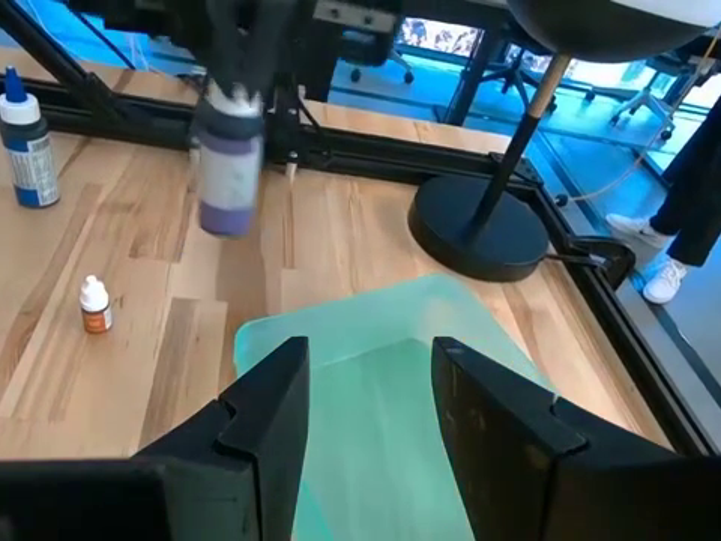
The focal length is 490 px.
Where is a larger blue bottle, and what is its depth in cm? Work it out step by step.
Position in the image: (20, 143)
Edges: (11, 66), (39, 206)
Apparent size = sqrt((39 - 11)^2 + (206 - 66)^2) = 143 px
Physical size: about 11.5 cm
Depth = focal length * physical size / apparent size = 490 * 11.5 / 143 = 39.4 cm
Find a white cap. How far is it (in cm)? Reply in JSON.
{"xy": [235, 101], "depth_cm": 22.1}
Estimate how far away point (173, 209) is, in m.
0.469
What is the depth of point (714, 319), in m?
2.006
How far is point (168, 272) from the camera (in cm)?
41.0
